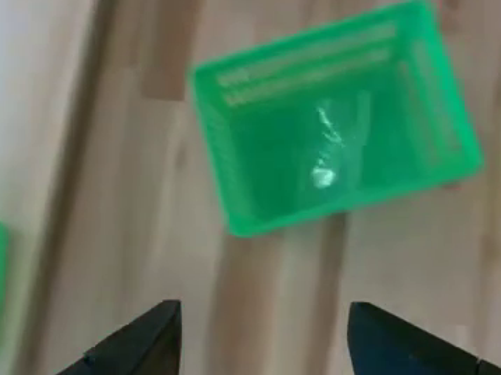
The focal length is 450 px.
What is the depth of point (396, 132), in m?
0.317
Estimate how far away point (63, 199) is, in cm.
34.7
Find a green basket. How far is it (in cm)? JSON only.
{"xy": [333, 116], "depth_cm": 32.5}
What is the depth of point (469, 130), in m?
0.258
